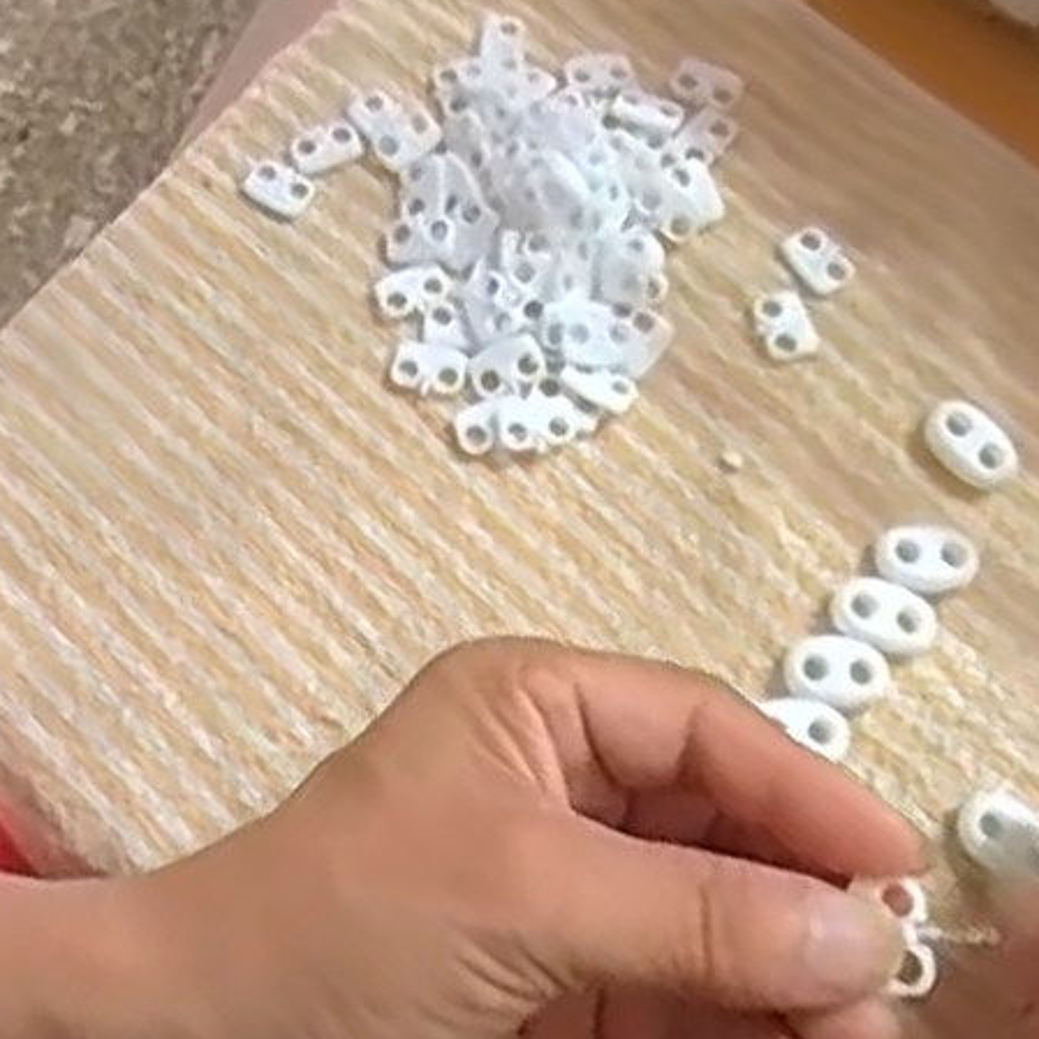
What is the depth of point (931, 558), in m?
0.335
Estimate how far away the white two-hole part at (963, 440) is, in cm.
34.9
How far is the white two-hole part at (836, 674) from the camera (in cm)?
32.8
